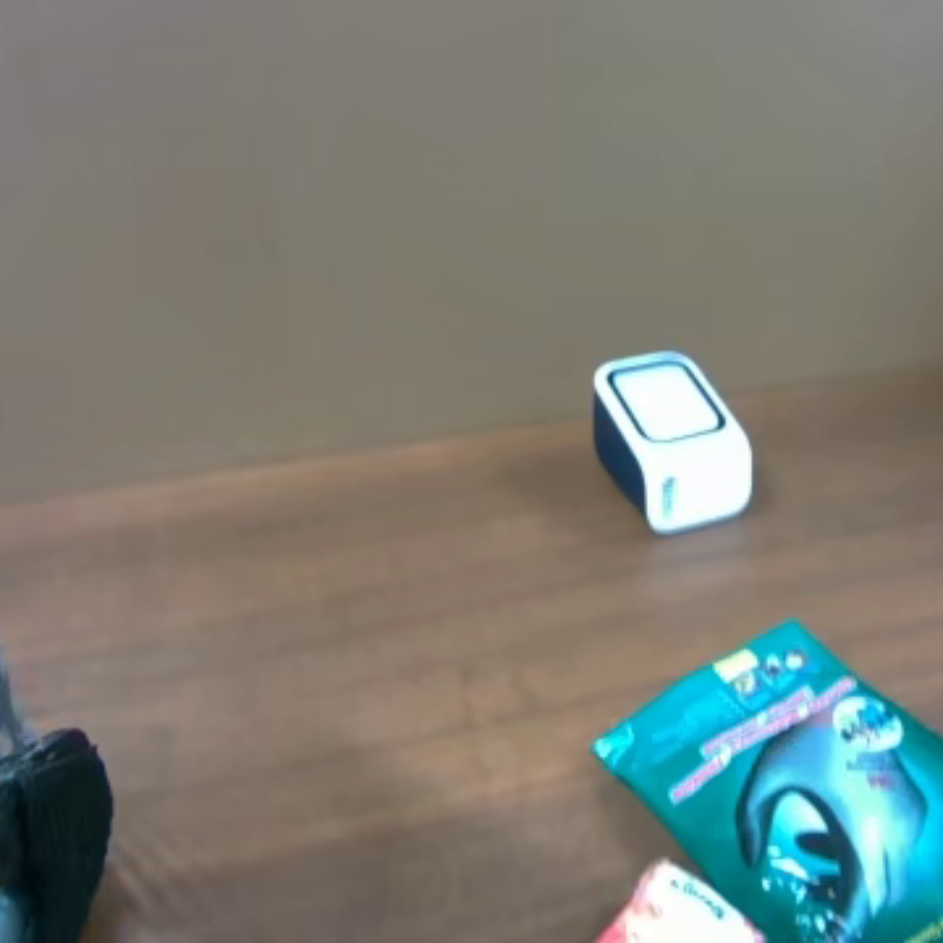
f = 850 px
Q: Suppose the planner flips the frame vertically. Which side, right or left, holds the white cube-shaped scanner?
A: right
Q: Suppose the white cube-shaped scanner gets nudged to the left in the picture; would it end up more centred?
A: yes
Q: Would the green packet located at (818,800) need a longer hook than the white cube-shaped scanner to pull it in to the camera?
A: no
Q: Using a depth slice that isolates whichever of the green packet located at (818,800) and the white cube-shaped scanner is nearer, would the slice exclude the white cube-shaped scanner?
A: yes
